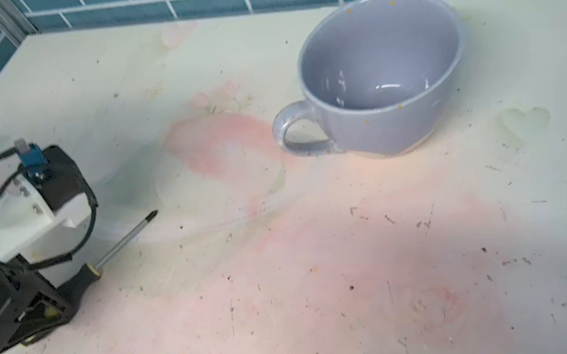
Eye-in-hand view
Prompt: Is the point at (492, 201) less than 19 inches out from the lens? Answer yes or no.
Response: Yes.

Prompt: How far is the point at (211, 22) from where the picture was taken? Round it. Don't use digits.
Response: Twenty-two inches.

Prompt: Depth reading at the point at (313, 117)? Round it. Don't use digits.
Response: Thirteen inches.

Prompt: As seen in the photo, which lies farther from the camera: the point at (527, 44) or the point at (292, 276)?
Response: The point at (527, 44).

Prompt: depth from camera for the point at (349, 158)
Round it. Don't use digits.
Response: Fourteen inches.

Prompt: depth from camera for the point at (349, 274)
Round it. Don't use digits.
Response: Twelve inches.

